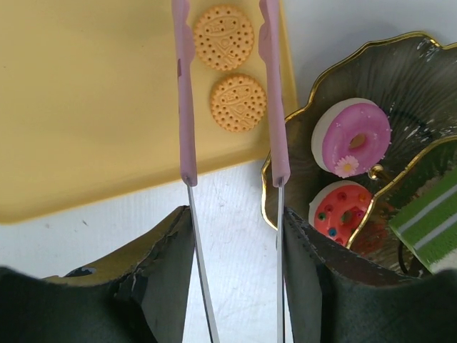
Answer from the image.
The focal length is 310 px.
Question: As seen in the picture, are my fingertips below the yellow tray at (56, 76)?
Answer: yes

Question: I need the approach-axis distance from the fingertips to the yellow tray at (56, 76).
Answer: 5.5 in

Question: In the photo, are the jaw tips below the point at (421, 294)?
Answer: no

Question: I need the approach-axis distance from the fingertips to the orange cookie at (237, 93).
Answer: 5.5 in

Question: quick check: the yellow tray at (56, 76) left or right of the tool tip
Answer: left

